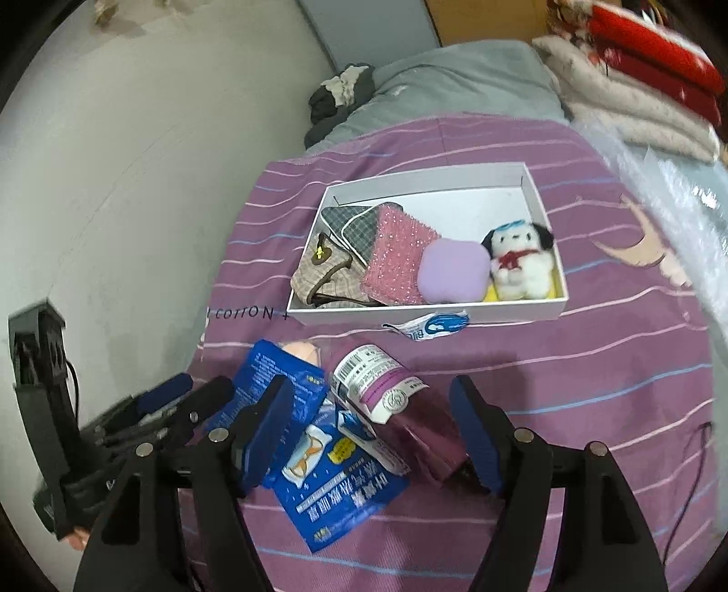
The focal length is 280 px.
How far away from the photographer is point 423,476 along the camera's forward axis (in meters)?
0.178

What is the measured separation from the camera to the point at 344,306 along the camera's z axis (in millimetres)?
270

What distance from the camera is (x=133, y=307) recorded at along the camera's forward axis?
1.113ft

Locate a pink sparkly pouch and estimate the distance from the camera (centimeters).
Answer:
[396, 259], 24.5 centimeters

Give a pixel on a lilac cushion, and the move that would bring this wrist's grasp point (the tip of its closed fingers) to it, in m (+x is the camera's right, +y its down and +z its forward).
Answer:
(452, 273), offset (0.068, -0.065, 0.100)

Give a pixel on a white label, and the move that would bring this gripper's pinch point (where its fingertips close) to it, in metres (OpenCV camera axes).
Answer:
(391, 410), offset (0.013, 0.033, 0.049)

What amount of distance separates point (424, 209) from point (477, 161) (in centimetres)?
9.9

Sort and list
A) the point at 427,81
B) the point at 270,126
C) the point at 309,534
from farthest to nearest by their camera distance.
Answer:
the point at 270,126
the point at 427,81
the point at 309,534

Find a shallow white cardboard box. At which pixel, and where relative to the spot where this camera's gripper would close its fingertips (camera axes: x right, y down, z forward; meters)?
(508, 312), offset (0.114, -0.032, 0.085)

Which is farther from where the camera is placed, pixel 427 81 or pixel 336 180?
pixel 427 81

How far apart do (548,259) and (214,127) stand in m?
0.645

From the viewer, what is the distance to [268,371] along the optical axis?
0.253m

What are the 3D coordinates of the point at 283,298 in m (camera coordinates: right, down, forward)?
(-0.099, -0.009, 0.309)

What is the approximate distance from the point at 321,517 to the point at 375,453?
0.228ft

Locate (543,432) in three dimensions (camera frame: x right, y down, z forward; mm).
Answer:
(133, 97, 168)

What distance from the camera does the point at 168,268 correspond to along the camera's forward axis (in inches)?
15.87

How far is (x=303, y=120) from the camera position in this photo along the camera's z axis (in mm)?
718

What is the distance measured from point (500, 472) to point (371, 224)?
0.254 meters

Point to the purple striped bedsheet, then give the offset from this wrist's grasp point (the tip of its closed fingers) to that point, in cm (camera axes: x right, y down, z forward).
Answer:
[568, 387], offset (15.8, 2.9, 4.7)

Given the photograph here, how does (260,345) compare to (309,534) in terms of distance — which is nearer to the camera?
(309,534)

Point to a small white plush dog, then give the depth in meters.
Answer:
(519, 267), 0.197 meters

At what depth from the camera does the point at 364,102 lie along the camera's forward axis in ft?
2.132

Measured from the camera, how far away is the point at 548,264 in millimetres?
195
